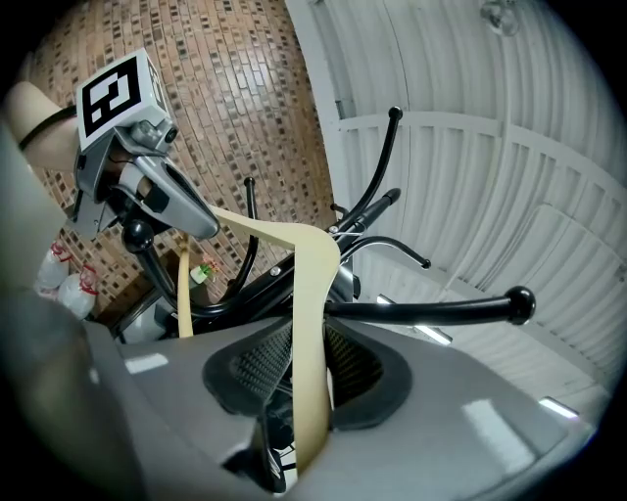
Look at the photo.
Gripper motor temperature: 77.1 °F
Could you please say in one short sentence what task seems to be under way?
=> Two grippers seem to be handling a pale yellow strap at a black rack, perhaps to hang it up or take it down.
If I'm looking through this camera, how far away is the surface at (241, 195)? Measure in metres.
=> 0.91 metres
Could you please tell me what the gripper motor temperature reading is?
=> It is 77.1 °F.
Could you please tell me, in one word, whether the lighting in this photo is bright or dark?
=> Bright
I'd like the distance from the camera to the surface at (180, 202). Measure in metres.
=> 0.10 metres
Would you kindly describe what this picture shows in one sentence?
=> A fisheye view shows a gripper holding a pale yellow strap beside a black rack with curved, ball-tipped arms, with another gripper carrying a black-and-white marker at the left, a brick wall and a white ribbed ceiling.
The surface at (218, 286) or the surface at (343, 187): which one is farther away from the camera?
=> The surface at (343, 187)
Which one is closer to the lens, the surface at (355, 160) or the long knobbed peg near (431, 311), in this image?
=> The long knobbed peg near (431, 311)
